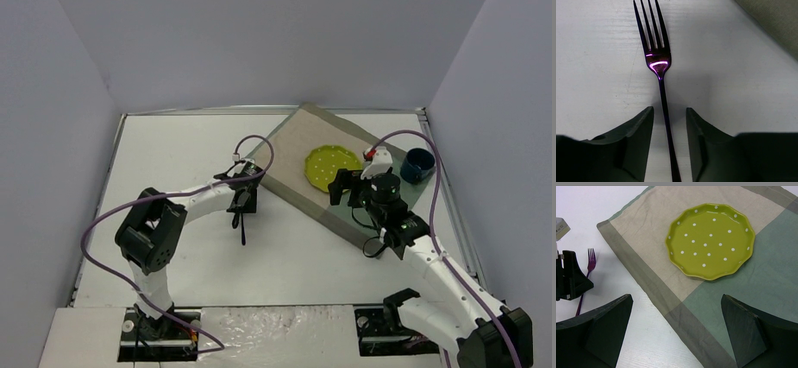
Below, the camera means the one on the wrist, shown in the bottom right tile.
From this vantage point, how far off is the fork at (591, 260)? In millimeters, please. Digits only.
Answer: 405
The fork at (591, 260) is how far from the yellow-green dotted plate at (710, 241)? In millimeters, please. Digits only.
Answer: 320
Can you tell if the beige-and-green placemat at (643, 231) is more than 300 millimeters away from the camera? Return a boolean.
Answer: true
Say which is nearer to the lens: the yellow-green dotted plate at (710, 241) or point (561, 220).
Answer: point (561, 220)
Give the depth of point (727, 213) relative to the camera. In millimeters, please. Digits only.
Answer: 352
